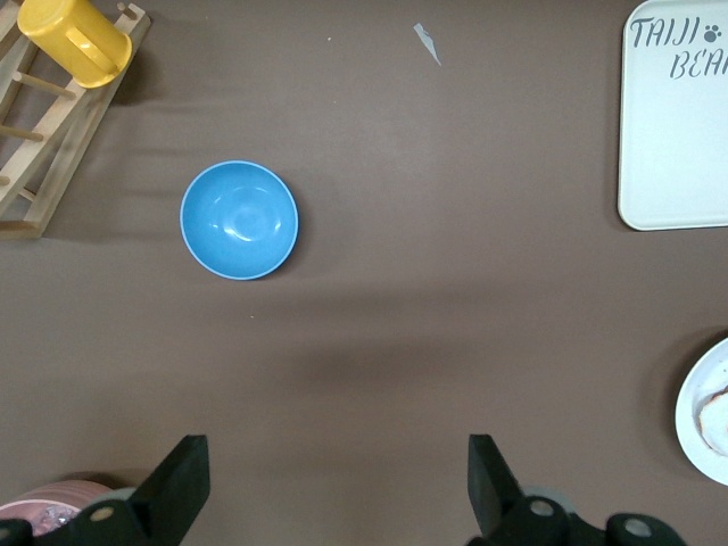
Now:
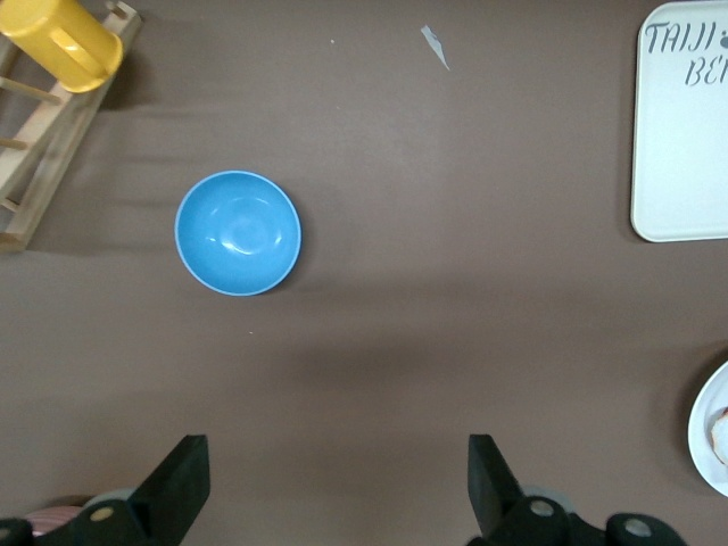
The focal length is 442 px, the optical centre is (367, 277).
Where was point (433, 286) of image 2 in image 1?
[426, 272]
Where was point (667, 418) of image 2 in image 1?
[656, 403]
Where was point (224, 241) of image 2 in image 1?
[226, 228]
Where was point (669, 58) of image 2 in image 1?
[654, 52]
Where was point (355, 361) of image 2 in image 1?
[351, 344]
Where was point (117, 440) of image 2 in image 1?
[125, 419]
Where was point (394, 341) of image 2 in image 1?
[388, 326]
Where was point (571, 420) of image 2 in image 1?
[561, 404]
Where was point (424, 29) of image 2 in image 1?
[417, 26]
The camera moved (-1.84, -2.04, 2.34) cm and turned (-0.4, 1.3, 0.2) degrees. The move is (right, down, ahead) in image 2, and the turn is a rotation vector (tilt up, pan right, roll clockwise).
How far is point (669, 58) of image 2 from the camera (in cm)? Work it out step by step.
Match in image 1: (654, 52)
Lens distortion: small
Without the rotation = (654, 52) rotated by (0.4, -1.3, -0.2) degrees = (640, 50)
Shift in x = 640 - 669 = -29 px
Pixels from centre = 640 - 367 = 273 px
Depth = (focal length * move right - pixels from centre * move ahead) / shift = (442 * (-1.84) - 273 * 2.34) / (-29) = (-813.28 - 638.82) / (-29) = -1452.1 / (-29) = 50.1 cm
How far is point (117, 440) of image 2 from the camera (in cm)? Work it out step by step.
Match in image 1: (125, 419)
Lens distortion: small
Without the rotation = (125, 419) rotated by (0.4, -1.3, -0.2) degrees = (113, 418)
Shift in y = 418 - 440 = -22 px
Pixels from centre = 418 - 277 = 141 px
Depth = (focal length * move down - pixels from centre * move ahead) / shift = (442 * (-2.04) - 141 * 2.34) / (-22) = (-901.68 - 329.94) / (-22) = -1231.62 / (-22) = 56.0 cm
